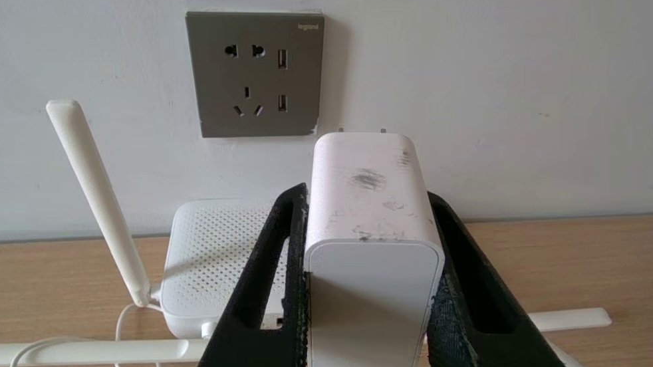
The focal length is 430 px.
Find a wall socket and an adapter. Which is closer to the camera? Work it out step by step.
Wall socket: at (256, 74), depth ≈ 28.7 cm
Adapter: at (370, 266), depth ≈ 9.3 cm
Depths: 9.3 < 28.7
Answer: adapter
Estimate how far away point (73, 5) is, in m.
0.250
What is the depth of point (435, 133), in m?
0.343
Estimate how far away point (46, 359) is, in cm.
25.6
